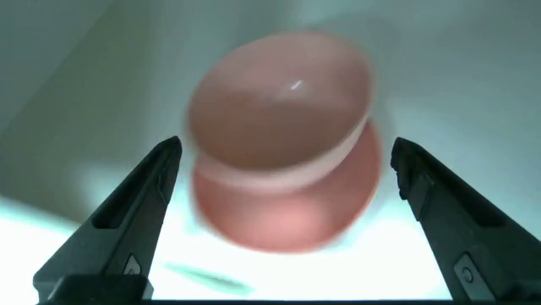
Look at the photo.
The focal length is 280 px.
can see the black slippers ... False
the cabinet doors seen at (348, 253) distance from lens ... Not in the image
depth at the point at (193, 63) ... 13.0 inches
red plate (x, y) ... (287, 221)
